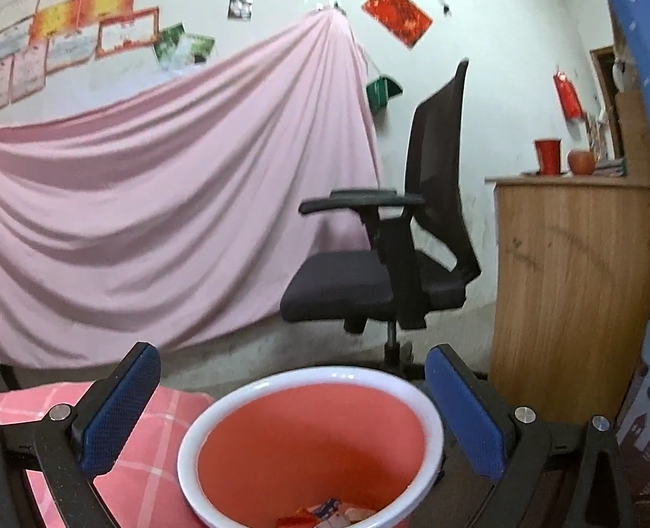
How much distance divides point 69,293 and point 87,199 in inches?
13.55

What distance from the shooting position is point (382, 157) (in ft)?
4.082

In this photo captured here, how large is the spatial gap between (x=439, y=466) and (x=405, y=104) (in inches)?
53.81

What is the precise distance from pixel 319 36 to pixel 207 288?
107.2 cm

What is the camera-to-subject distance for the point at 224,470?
1.014ft

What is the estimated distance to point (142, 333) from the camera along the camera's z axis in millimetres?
977

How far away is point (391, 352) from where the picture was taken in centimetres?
88.1

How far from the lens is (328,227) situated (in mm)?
1154

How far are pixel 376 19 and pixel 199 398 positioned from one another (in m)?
1.569

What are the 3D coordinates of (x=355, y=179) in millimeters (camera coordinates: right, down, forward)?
(117, -313, 1152)

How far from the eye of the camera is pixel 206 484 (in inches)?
9.84

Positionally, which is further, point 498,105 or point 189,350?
point 498,105

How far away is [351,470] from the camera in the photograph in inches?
16.28

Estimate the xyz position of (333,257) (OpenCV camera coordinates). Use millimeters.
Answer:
(27, -21, 993)

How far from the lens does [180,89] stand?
914 mm

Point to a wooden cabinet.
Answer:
(572, 301)

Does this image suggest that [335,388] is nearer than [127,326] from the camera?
Yes

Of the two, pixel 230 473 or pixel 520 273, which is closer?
pixel 230 473
